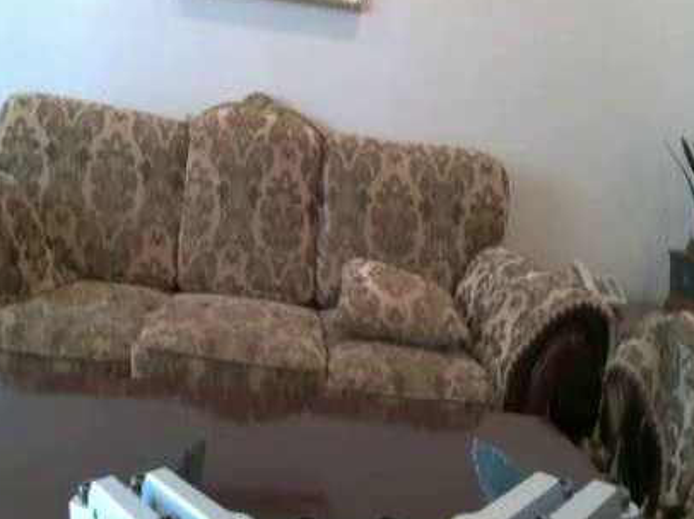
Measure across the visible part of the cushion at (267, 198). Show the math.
Actual size ~ 51.4 cm
Endpoints: (187, 193), (317, 202)
Size in pixels = sqrt((317 - 187)**2 + (202 - 193)**2) = 130 px
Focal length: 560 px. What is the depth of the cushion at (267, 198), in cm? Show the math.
Distance = focal length * actual size / size in pixels = 560 * 51.4 / 130 = 221.4 cm
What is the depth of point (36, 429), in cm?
100.0
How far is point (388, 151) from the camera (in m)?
2.241
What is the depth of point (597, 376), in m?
1.686
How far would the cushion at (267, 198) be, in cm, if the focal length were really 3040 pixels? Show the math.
Distance = focal length * actual size / size in pixels = 3040 * 51.4 / 130 = 1202.0 cm
